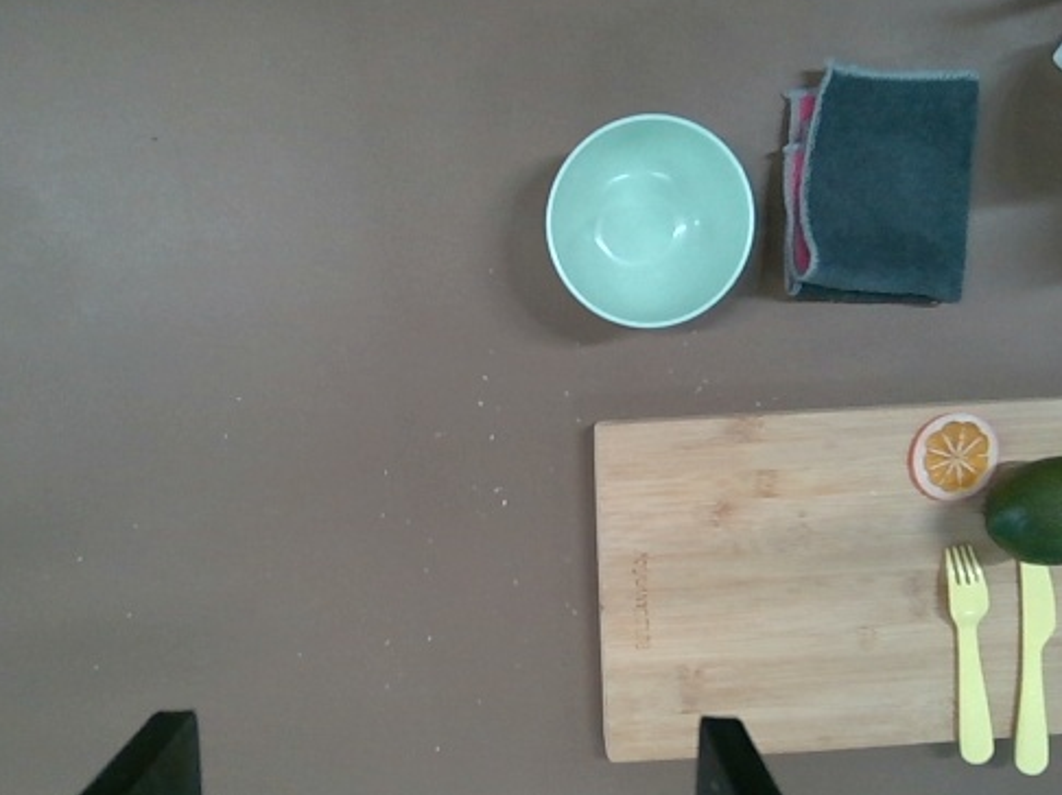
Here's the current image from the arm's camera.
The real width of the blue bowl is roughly 11.8 cm.
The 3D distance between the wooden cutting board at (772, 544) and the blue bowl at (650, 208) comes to 23.2 cm.
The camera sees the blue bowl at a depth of 52.0 cm.
